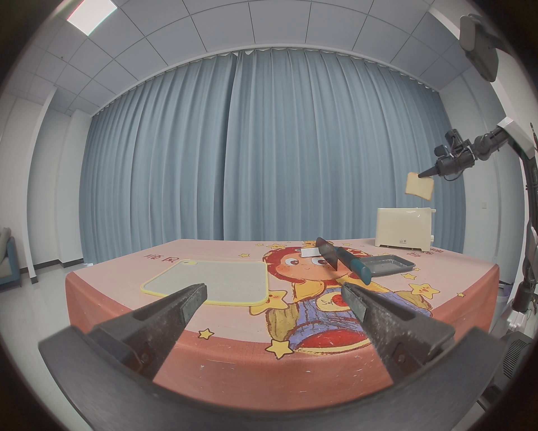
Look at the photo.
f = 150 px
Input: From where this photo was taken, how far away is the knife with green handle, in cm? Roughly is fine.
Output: 34 cm
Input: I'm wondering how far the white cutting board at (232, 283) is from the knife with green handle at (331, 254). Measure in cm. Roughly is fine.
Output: 24 cm
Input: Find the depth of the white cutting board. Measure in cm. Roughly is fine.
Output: 27 cm
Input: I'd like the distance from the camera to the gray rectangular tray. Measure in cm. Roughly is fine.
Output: 31 cm
